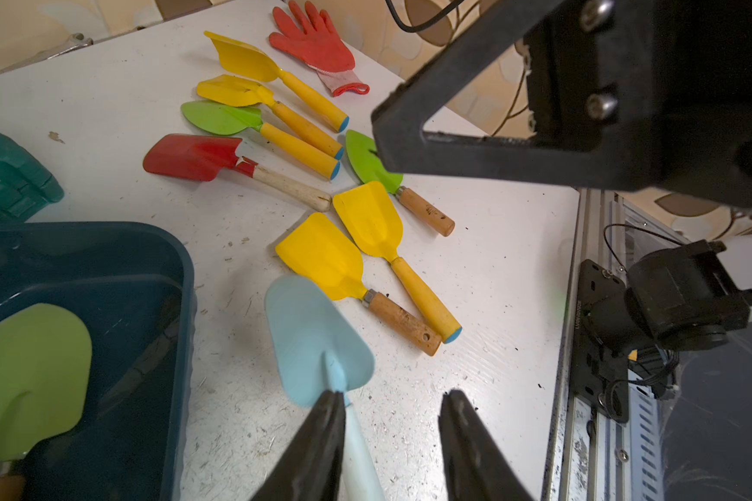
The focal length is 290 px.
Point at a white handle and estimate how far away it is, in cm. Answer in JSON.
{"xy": [306, 193], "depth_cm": 33.7}
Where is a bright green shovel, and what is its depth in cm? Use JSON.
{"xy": [361, 148], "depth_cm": 40.9}
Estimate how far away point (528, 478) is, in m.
0.278
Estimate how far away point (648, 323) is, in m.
0.282
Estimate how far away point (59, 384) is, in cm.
20.8
